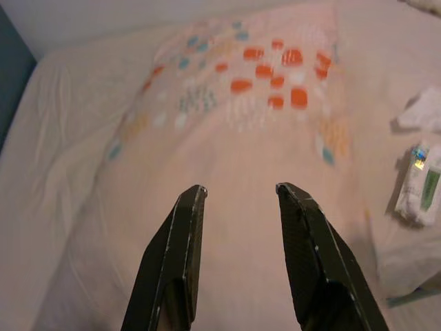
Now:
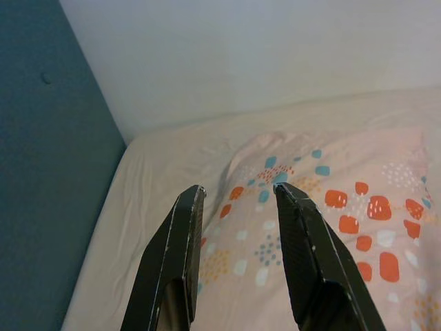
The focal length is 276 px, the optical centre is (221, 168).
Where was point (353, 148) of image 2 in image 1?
[271, 18]
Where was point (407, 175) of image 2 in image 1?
[320, 37]
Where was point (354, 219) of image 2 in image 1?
[269, 67]
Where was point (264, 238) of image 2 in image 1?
[183, 92]
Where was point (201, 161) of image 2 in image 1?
[126, 68]
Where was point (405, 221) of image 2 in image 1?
[315, 67]
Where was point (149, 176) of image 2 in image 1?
[68, 87]
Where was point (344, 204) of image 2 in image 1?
[260, 57]
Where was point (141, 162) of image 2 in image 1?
[57, 74]
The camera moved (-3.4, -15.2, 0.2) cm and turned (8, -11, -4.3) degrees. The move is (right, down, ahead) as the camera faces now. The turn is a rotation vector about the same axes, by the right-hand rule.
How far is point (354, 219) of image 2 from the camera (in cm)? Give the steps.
Same point in image 1: (269, 67)
Lens distortion: small
With the camera's turn undone = (269, 67) rotated by (-8, 11, 4.3) degrees = (329, 110)
Disparity in y = 110 - 219 = -109 px
Pixels from centre = 110 - 168 = -58 px
Depth = (focal length * move down - pixels from centre * move ahead) / disparity = (276 * (-15.2) - (-58) * 0.2) / (-109) = (-4195.2 - (-11.6)) / (-109) = -4183.6 / (-109) = 38.4 cm
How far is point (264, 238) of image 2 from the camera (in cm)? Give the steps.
Same point in image 1: (183, 92)
Lens distortion: small
With the camera's turn undone = (183, 92) rotated by (-8, 11, 4.3) degrees = (241, 132)
Disparity in y = 132 - 238 = -106 px
Pixels from centre = 132 - 168 = -36 px
Depth = (focal length * move down - pixels from centre * move ahead) / disparity = (276 * (-15.2) - (-36) * 0.2) / (-106) = (-4195.2 - (-7.2)) / (-106) = -4188 / (-106) = 39.5 cm
